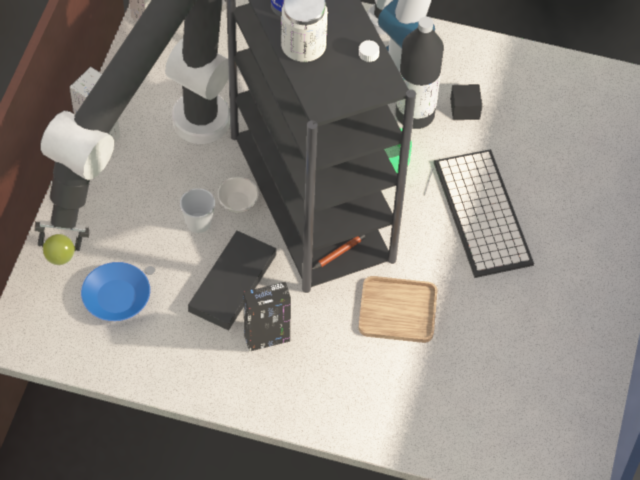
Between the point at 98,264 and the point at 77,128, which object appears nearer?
the point at 77,128

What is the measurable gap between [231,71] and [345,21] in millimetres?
420

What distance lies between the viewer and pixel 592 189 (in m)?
3.715

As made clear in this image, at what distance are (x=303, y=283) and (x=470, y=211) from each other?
1.322 feet

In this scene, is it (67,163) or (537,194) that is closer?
(67,163)

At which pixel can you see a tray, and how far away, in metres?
(398, 309), 3.537 metres

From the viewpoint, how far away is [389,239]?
3.633 metres

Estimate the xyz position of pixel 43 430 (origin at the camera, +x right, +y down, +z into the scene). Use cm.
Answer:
(-66.5, 45.8, 415.4)

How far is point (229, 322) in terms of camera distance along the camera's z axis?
3.481 meters

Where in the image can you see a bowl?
(237, 194)

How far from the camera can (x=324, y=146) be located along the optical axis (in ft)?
10.594

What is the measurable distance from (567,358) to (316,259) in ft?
1.818

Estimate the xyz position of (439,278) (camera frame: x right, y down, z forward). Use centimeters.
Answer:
(24.8, 8.0, 358.4)

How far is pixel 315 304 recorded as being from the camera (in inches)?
139.47

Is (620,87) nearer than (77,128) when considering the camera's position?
No

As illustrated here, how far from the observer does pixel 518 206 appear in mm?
3686

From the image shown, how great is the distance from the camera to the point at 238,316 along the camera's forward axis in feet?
11.557

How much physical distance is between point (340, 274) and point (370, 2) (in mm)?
1532

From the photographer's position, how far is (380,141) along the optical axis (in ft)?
10.625
